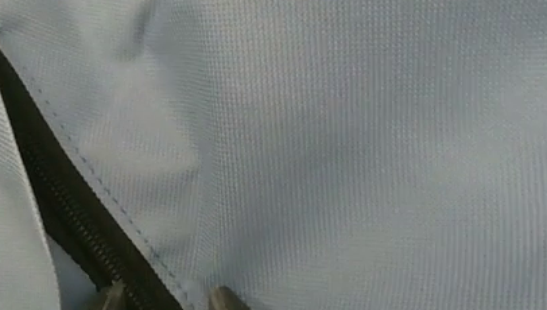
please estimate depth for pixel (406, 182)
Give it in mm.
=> 144
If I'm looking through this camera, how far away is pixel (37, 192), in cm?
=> 15.7
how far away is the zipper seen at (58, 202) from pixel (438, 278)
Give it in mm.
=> 98
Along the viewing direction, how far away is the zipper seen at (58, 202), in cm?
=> 15.5
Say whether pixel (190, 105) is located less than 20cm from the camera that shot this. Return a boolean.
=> true
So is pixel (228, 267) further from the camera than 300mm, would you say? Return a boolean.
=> false
